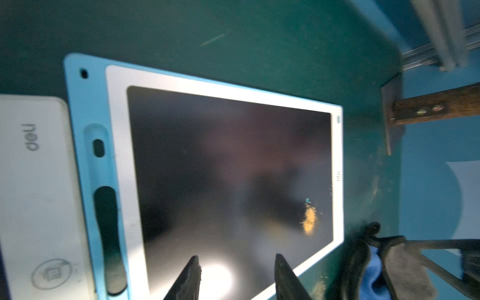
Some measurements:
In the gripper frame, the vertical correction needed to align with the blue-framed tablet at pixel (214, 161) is 0.027 metres up.
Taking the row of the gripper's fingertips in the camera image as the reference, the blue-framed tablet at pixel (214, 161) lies above it.
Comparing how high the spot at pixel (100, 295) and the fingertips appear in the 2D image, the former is lower.
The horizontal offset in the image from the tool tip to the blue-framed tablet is 0.018 metres left.
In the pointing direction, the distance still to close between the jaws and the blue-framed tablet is 0.054 metres.
